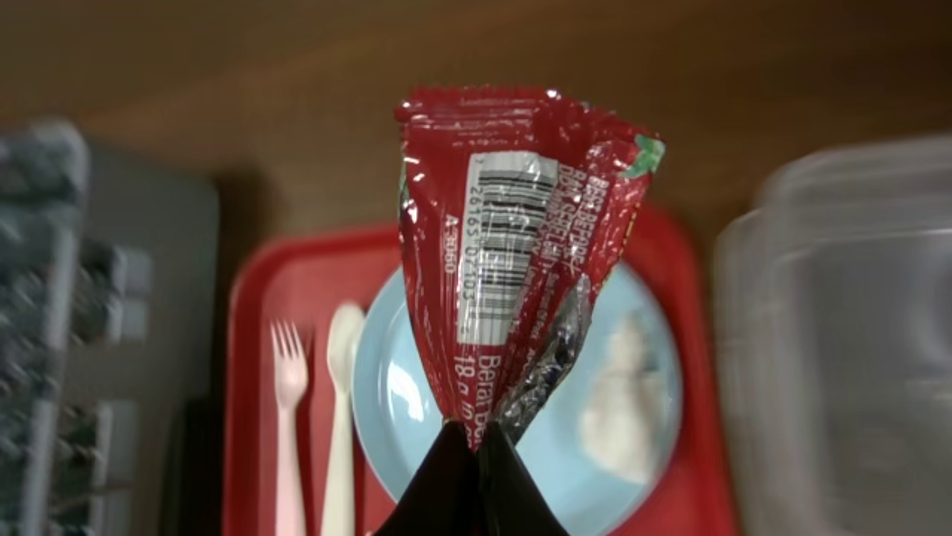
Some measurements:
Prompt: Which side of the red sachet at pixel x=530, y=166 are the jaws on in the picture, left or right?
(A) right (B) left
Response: B

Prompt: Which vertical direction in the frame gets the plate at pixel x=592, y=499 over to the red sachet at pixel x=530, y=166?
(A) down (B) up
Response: B

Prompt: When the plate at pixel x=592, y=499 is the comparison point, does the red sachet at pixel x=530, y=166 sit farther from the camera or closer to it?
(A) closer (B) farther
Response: A

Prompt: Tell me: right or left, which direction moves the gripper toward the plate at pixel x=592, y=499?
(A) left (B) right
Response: B

